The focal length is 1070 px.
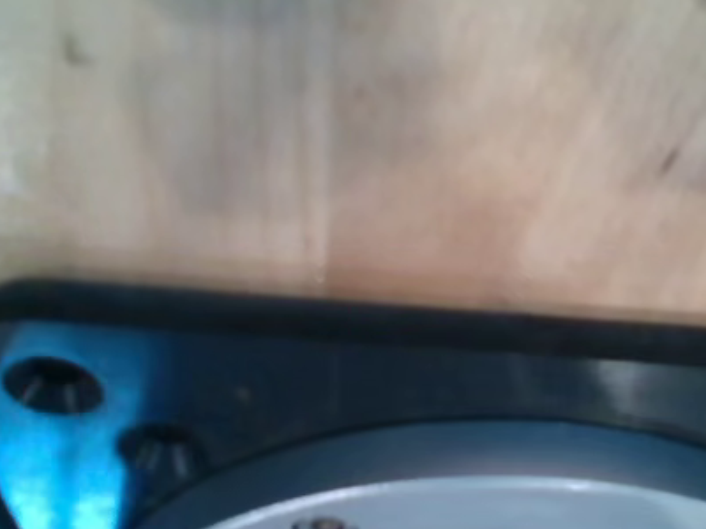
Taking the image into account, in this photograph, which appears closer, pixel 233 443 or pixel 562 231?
pixel 562 231

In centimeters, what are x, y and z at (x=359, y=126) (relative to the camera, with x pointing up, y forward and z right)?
(1.3, 10.6, 0.1)

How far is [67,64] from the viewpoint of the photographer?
4.03 inches

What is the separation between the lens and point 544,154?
0.11m

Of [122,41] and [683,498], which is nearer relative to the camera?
[122,41]

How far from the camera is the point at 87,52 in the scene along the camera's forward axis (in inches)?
3.99

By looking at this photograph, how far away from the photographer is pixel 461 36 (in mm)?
98

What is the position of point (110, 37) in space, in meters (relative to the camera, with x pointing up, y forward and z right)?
(0.020, 0.100, -0.022)

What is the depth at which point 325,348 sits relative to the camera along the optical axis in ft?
0.41

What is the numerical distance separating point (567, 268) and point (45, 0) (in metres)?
0.06

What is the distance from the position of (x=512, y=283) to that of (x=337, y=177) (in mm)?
25

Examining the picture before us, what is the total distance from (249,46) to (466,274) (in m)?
0.04

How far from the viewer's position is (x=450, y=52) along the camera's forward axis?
0.326ft

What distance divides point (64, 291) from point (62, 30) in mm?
36

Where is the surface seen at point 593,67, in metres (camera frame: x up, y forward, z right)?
(0.018, 0.100, 0.022)

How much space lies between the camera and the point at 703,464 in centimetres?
13.0

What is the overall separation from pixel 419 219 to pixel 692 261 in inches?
1.23

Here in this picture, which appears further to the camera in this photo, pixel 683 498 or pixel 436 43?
pixel 683 498

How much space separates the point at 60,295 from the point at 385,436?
41 mm

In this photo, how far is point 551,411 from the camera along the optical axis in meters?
0.13

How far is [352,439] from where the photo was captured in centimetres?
13.0
